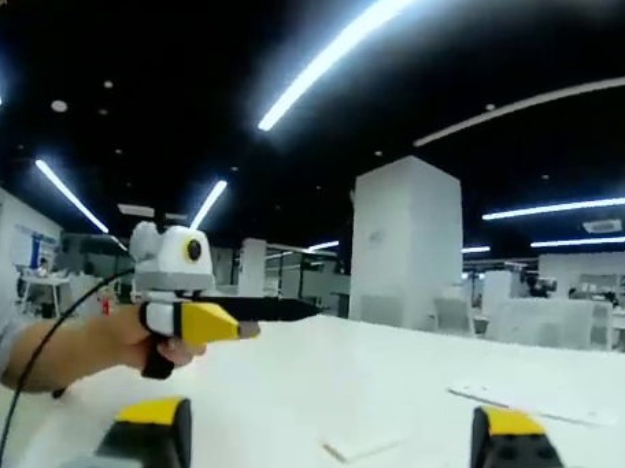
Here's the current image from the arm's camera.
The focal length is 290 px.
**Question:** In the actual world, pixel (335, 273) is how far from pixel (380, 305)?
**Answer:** ~1.80 m

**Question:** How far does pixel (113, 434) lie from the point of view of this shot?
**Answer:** ~0.06 m

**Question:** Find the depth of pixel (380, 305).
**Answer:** ~2.74 m

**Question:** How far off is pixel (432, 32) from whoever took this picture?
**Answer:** ~1.57 m

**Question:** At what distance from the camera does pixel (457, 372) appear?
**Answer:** ~0.46 m

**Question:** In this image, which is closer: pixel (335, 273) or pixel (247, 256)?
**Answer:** Pixel (335, 273)

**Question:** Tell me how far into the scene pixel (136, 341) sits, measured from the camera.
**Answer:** ~0.24 m

